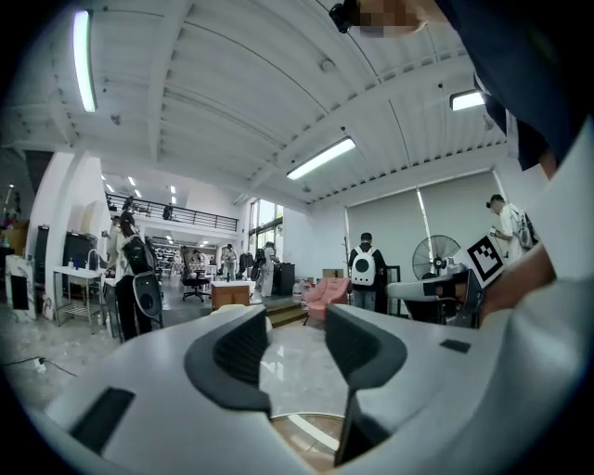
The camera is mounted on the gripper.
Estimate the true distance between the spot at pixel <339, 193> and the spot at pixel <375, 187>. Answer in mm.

The distance is about 991 mm.

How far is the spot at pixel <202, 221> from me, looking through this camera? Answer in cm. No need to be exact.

450 cm from the camera.

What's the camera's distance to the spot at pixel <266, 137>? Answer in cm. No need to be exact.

It's about 187 cm away.

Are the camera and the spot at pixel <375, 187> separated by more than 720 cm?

No

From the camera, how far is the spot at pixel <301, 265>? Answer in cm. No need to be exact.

The depth is 434 cm.

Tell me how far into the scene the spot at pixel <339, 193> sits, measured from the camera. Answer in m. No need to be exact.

Somewhere near 3.69 m.

